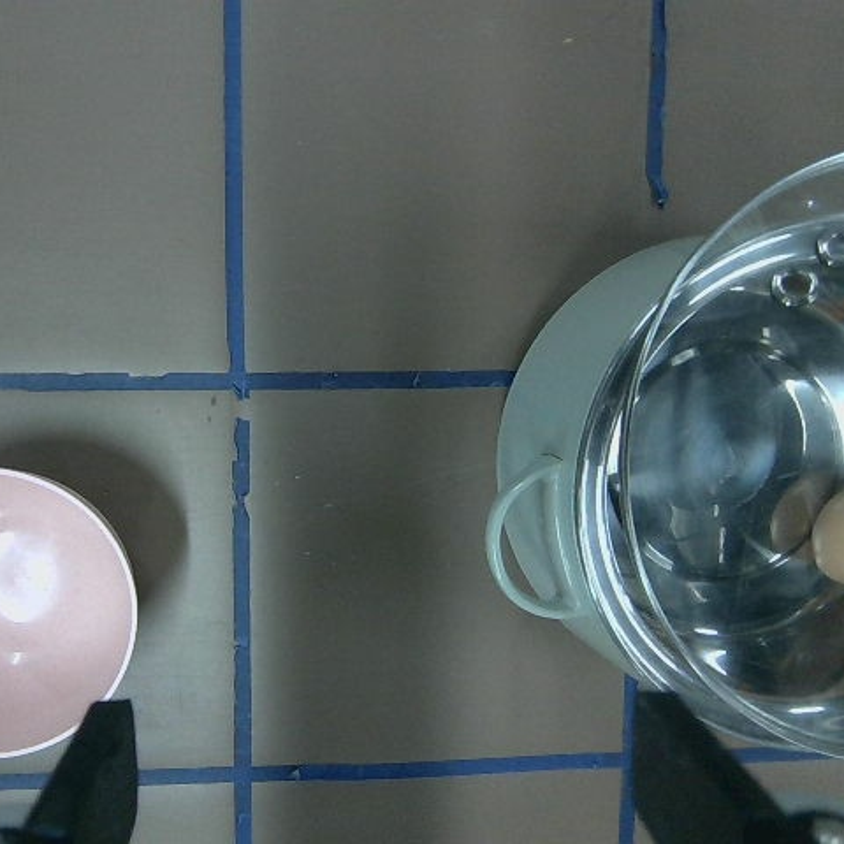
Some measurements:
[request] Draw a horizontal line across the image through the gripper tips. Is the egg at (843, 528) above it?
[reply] yes
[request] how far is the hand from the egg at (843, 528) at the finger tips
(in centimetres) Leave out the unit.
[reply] 38.4
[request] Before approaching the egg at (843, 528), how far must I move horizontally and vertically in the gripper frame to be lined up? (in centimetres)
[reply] right: 26.7; down: 2.8
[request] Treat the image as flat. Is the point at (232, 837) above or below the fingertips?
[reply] below
